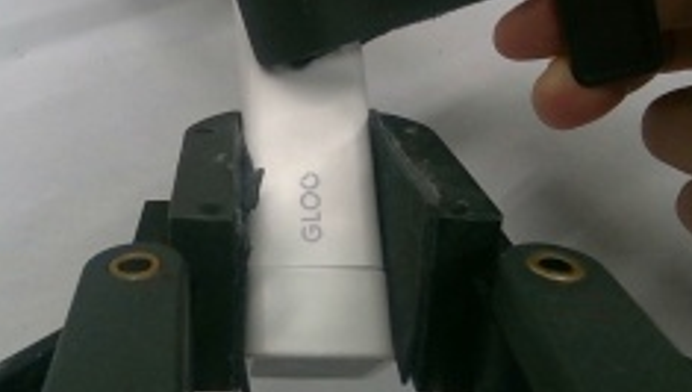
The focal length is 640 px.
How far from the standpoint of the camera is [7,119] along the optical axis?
155 millimetres

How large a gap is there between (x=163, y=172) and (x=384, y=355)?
9.8cm

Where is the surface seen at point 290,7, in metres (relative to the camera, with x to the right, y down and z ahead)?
(-0.008, -0.025, 0.084)

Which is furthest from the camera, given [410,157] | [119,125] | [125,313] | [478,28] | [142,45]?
[478,28]

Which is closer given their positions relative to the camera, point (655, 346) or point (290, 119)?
point (655, 346)

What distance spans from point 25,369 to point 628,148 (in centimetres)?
21.0

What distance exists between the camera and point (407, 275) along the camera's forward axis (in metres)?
0.079

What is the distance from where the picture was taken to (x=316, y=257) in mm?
85

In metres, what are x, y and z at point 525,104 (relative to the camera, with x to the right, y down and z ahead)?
(0.059, -0.031, 0.227)

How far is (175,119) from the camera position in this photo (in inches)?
6.83

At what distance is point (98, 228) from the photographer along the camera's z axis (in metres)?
0.146

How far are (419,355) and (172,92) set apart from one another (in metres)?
0.127

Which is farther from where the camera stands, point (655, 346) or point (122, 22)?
point (122, 22)

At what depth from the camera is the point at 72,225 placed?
14.4 cm

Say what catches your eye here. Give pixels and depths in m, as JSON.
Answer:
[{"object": "white glue stick", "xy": [316, 234], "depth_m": 0.086}]

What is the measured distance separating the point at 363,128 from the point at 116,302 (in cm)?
4.5

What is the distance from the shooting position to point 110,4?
0.194 m

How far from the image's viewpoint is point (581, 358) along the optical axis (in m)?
0.059
